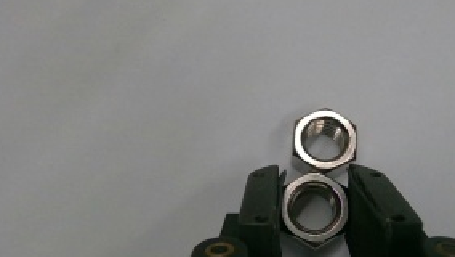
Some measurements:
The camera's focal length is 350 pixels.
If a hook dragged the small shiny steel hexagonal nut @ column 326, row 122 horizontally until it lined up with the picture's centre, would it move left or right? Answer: left
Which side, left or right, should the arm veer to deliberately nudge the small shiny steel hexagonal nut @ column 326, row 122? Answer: right
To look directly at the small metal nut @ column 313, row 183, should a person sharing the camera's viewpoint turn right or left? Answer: right
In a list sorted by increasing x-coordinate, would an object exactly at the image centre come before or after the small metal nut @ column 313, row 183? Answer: before
